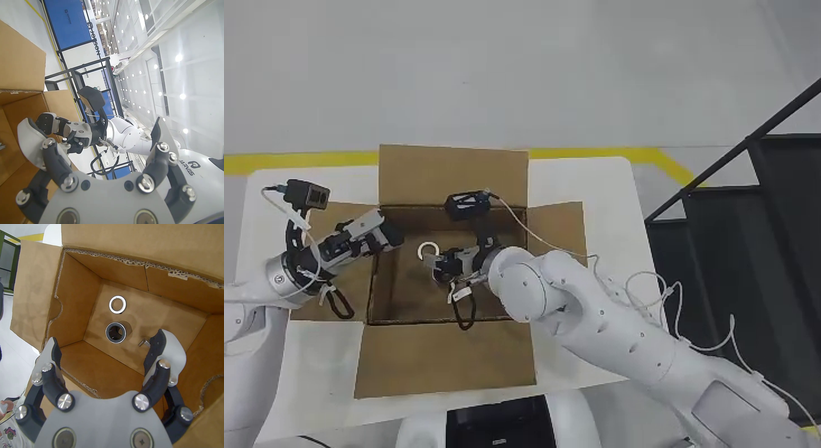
Prompt: Is the spot at (35,90) further away from the camera than the spot at (158,144)? Yes or no?
Response: yes

Prompt: Is the spot at (130,29) further away from the camera than the spot at (43,18)? Yes or no?
Response: yes

Prompt: Is the spot at (31,140) further away from the camera than the spot at (200,75)? Yes or no?
Response: no

Prompt: How far are the spot at (43,18) and the spot at (158,144) from each other? Round it.
Response: about 356 cm

